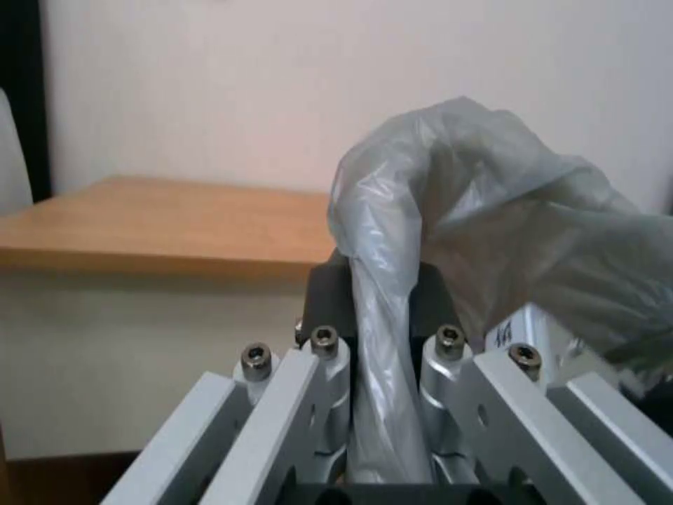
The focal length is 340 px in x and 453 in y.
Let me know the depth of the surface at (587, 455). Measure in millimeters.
62 millimeters.
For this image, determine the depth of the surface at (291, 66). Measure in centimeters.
56.6 centimeters.
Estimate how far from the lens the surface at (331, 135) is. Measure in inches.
23.7 inches.
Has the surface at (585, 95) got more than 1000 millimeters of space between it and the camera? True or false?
False.
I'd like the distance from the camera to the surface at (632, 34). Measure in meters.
0.677 meters.
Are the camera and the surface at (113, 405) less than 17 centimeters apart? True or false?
False.
